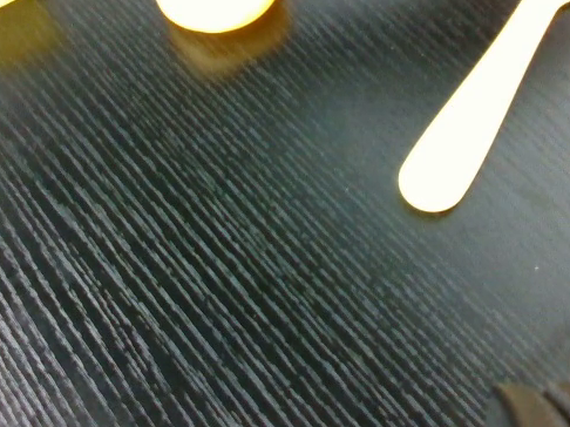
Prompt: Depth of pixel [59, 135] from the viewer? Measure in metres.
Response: ~0.268 metres

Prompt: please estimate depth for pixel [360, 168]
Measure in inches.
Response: ~10.0 inches

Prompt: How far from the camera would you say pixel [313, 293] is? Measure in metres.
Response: ~0.240 metres

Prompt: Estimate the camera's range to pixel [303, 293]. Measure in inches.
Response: ~9.5 inches

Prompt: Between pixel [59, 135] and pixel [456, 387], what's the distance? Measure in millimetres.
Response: ~168 millimetres

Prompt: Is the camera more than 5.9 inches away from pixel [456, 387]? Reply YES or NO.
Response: YES

